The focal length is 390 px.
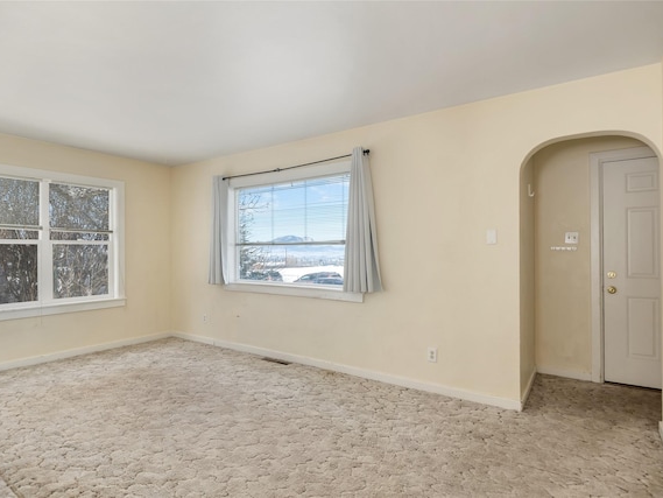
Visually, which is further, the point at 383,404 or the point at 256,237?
the point at 256,237

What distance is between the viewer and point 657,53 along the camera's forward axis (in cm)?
246

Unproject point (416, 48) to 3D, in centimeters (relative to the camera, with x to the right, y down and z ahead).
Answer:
(51, -120, 236)

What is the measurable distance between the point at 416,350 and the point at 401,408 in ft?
2.02

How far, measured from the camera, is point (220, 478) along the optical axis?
217cm

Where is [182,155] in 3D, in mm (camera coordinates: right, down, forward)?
(-1901, -1186, 4969)

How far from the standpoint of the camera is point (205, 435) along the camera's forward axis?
2.66 metres

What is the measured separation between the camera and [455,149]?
11.0ft

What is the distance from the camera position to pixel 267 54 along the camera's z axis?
2.40 metres

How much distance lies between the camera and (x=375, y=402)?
3229mm

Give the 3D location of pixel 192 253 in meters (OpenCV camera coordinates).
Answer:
(-1.92, 0.06, 5.39)

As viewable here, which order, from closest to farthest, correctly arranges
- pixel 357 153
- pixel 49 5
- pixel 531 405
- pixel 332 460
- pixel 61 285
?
pixel 49 5
pixel 332 460
pixel 531 405
pixel 357 153
pixel 61 285

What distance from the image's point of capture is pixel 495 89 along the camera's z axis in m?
3.00

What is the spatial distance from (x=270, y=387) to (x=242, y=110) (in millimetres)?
2475

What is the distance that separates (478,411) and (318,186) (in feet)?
8.69

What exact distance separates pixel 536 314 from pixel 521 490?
90.6 inches

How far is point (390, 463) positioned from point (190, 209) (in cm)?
425

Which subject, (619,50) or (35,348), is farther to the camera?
(35,348)

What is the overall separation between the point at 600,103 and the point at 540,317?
2.13 metres

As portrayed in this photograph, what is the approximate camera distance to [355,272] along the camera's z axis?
3.76 meters

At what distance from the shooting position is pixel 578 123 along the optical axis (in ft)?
9.38

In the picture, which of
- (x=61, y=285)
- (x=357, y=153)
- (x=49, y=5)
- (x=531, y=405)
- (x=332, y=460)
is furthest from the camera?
(x=61, y=285)
